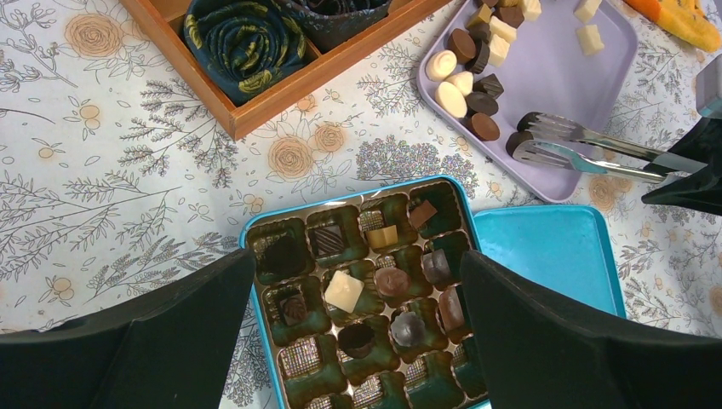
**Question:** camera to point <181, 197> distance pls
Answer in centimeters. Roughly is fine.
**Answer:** about 29 centimeters

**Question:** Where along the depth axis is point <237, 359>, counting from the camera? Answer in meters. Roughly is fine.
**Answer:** about 0.28 meters

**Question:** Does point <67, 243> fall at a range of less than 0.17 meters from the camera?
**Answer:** no

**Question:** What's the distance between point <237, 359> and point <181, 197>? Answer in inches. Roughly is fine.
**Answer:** about 5 inches

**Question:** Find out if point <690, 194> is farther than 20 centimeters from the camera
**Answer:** yes

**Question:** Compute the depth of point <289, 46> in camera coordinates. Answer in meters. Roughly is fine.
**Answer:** about 0.29 meters

